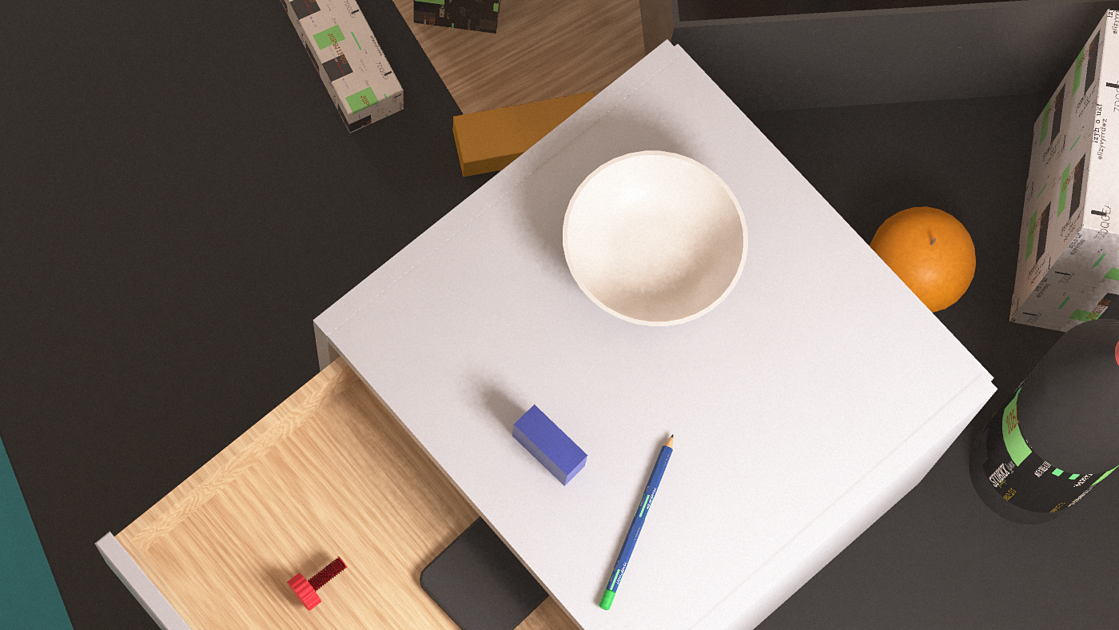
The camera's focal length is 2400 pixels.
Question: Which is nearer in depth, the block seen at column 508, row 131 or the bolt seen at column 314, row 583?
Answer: The bolt

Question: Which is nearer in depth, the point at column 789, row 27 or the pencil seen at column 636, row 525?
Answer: The pencil seen at column 636, row 525

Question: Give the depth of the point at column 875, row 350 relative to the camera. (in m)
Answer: 1.56 metres

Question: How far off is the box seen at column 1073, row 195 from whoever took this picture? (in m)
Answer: 1.69 metres

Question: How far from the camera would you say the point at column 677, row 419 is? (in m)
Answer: 1.54 metres

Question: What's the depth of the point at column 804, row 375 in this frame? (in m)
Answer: 1.55 metres

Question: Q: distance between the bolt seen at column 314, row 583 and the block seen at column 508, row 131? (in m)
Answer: 0.44 metres

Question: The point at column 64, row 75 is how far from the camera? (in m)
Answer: 1.86 metres

